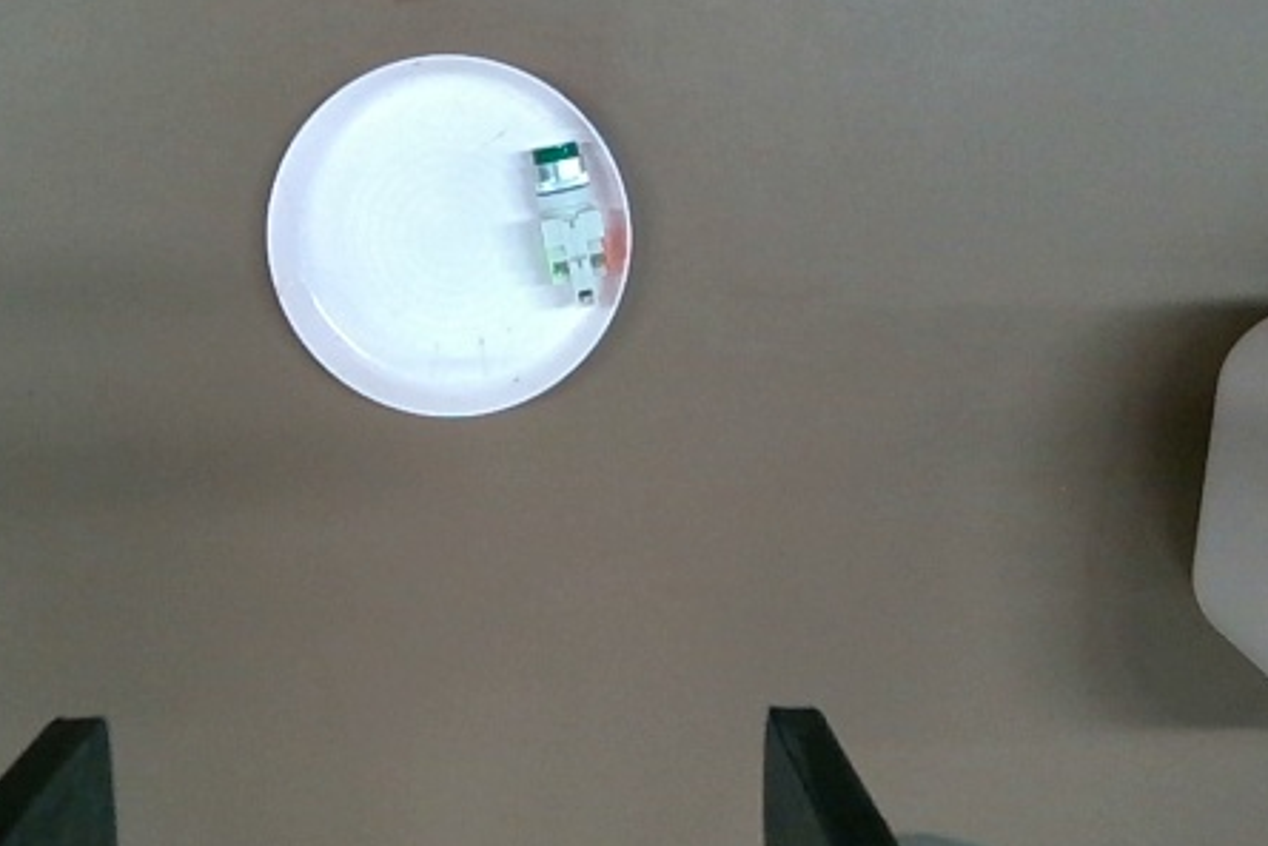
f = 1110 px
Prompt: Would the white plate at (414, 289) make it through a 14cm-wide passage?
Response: no

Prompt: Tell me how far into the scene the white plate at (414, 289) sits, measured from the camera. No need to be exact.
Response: approximately 58cm

